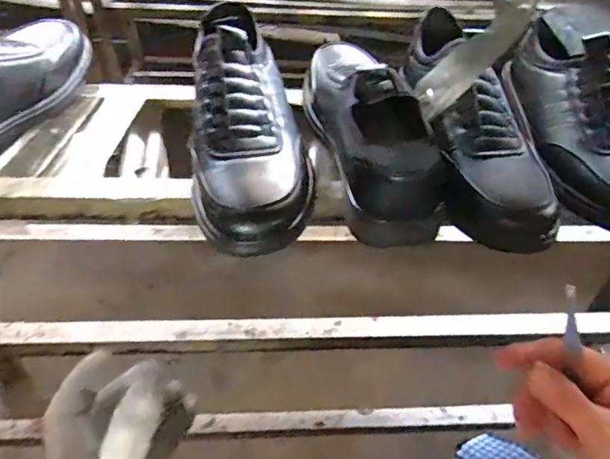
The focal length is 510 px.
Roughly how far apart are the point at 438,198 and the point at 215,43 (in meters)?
0.237

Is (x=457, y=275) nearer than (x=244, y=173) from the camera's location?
No

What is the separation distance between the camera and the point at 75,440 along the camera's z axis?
0.362 metres

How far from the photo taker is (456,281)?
1.195 metres

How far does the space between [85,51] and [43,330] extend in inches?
13.34

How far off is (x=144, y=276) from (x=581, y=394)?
1.284 metres

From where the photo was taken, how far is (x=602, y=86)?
1.521 feet

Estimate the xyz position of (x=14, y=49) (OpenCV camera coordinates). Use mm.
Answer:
(-284, -179, 505)

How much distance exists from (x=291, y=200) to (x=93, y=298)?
118.5 cm

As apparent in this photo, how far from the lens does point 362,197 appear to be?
40.6 cm

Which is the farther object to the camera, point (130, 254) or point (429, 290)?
point (130, 254)

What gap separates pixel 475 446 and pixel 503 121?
1.250 feet

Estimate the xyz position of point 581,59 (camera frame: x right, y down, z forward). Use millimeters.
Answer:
(281, -172, 478)

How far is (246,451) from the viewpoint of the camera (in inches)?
40.46

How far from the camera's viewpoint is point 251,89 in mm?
457

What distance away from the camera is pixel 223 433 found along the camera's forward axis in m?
0.827

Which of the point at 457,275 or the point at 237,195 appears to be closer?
the point at 237,195

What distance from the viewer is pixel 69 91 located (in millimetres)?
576

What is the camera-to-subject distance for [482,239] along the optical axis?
410 mm

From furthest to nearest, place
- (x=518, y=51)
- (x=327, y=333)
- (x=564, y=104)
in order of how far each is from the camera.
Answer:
(x=327, y=333) → (x=518, y=51) → (x=564, y=104)

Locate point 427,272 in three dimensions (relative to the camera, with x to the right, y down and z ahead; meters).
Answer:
(0.304, 0.104, 1.243)

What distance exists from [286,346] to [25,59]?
430 mm

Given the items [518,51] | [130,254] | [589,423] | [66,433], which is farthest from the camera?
[130,254]
